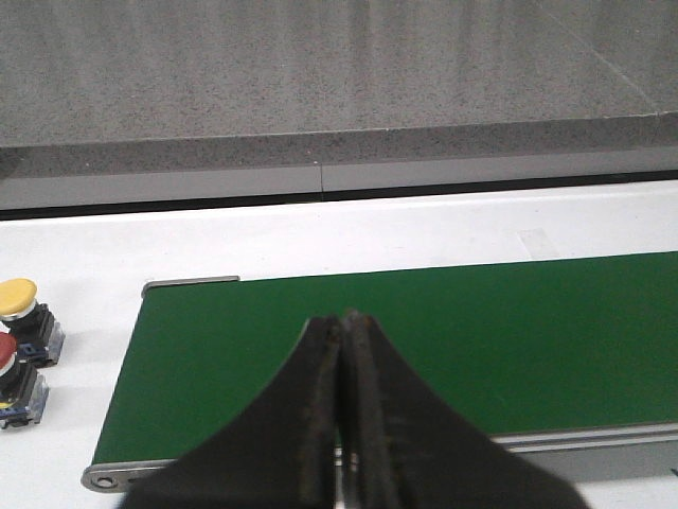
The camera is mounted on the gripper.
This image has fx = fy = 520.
(1) Looking down from my wrist, is the yellow button at <18, 297> off to my left?
1: Yes
2: No
Solution: 1
(2) Would moving the gripper 46 cm in its pointing direction leave it still before the green belt at <477, 338>?
1: No
2: Yes
Solution: 1
(3) What's the straight-line gap from fingertip to the red button at <5, 356>?
1: 57.1 cm
2: 35.2 cm
Solution: 2
(4) Left or right of the claw is the green belt at <477, 338>?
1: right
2: left
Solution: 1
(5) tcp to the yellow button at <18, 297> along the approach axis, how far
1: 18.4 cm
2: 27.7 cm
3: 41.7 cm
Solution: 2
